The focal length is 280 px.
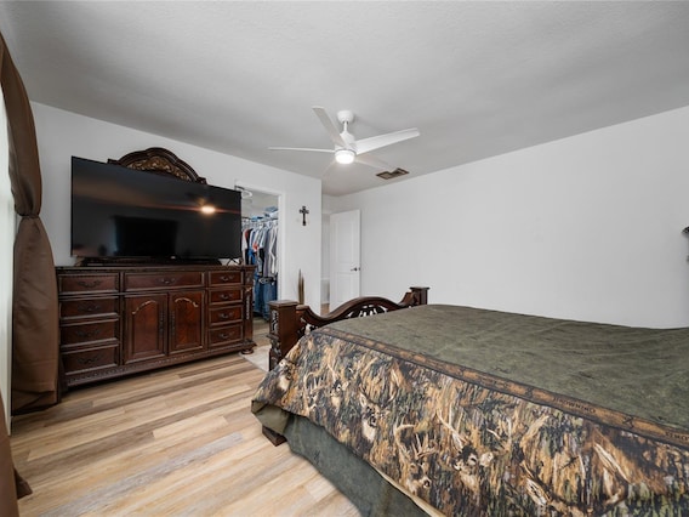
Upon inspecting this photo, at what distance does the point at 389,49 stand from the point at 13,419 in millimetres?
3355

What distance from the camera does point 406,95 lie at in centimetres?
220

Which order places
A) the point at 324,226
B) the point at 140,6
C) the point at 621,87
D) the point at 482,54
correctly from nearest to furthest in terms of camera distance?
the point at 140,6
the point at 482,54
the point at 621,87
the point at 324,226

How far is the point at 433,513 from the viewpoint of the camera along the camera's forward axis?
3.05ft

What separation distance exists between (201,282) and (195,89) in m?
1.66

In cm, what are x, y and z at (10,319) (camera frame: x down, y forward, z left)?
(37, 172, 201)

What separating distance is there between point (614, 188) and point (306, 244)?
12.0ft

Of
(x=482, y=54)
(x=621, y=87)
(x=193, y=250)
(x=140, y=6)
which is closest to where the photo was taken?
(x=140, y=6)

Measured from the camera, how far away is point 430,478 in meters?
0.93

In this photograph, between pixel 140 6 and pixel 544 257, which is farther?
pixel 544 257

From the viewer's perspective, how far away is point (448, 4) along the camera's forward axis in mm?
1437

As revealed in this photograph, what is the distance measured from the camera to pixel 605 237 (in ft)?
8.93

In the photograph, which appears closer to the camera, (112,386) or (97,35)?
(97,35)

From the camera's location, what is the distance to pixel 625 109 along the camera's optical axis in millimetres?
2387

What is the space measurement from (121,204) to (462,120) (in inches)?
127

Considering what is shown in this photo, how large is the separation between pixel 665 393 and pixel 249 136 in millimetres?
3347

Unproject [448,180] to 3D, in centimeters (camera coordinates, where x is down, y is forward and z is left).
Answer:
(-112, 398, -149)

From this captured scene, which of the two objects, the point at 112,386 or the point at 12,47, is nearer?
the point at 12,47

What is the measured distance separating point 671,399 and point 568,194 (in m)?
2.87

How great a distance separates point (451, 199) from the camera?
3951 millimetres

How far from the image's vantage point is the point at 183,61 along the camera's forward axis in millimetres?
1865

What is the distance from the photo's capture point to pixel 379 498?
1.08 metres

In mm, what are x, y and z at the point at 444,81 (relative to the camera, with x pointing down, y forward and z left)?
(-1299, 2047, -739)
